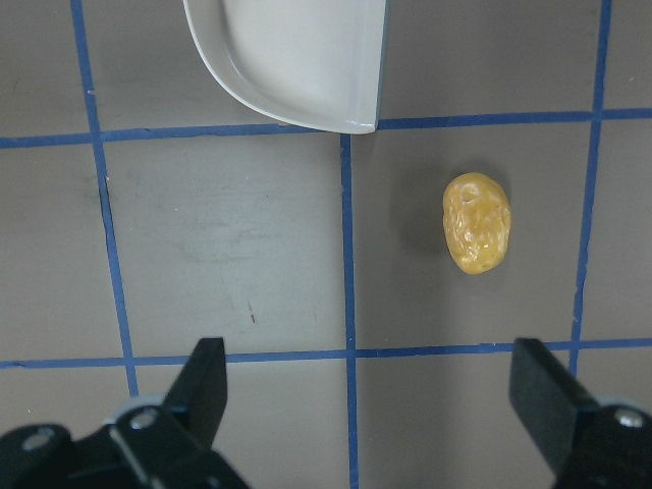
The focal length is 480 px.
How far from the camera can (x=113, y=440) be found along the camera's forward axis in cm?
9.2

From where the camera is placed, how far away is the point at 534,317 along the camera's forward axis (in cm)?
50.1

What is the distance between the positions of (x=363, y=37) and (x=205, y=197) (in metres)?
0.212

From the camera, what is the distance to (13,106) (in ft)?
1.470

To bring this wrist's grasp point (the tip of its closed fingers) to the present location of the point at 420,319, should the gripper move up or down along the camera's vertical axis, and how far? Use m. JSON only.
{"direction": "down", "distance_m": 0.042}

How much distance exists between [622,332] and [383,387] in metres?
0.262

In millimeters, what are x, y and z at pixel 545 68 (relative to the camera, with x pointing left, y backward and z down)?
(-197, -444, -162)

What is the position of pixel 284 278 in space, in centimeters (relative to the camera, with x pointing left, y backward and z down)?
(5.1, -48.9, 3.7)

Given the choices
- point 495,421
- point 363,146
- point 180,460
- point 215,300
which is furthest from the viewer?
point 495,421

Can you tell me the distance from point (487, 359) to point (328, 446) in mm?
202

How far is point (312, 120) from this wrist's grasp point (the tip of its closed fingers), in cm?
31.4

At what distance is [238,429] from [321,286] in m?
0.191

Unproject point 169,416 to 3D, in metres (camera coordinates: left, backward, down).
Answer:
(0.035, -0.101, 0.037)

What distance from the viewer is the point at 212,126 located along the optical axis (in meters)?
0.454

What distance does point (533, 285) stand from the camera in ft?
1.618

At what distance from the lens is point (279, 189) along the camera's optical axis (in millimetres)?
468

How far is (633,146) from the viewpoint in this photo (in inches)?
18.14

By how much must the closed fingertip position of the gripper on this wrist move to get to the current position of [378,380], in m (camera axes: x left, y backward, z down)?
(-0.037, -0.358, 0.111)

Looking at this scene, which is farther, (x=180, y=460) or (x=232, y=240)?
(x=232, y=240)

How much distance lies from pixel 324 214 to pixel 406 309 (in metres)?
0.132

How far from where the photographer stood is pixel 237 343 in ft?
1.658

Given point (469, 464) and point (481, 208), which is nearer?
point (481, 208)

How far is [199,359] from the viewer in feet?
0.421

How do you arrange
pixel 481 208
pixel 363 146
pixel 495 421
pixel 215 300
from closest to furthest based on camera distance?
pixel 481 208 < pixel 363 146 < pixel 215 300 < pixel 495 421

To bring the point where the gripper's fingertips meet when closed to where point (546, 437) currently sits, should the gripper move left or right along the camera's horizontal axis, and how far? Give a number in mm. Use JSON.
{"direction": "right", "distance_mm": 42}

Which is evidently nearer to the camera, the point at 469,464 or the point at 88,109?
the point at 88,109

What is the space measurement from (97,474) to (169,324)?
0.426 metres
